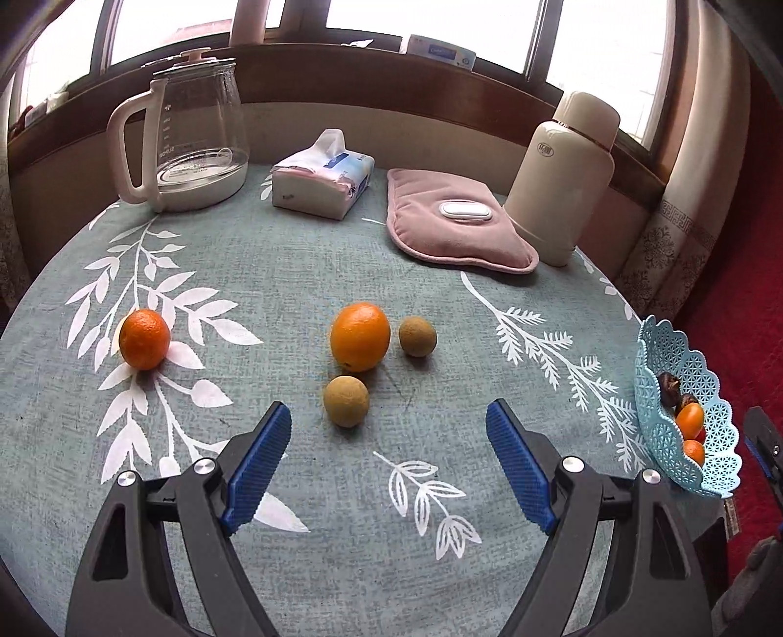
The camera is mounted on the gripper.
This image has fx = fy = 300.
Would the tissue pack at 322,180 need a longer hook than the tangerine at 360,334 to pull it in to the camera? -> Yes.
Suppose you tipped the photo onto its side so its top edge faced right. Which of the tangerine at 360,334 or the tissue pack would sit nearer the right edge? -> The tissue pack.
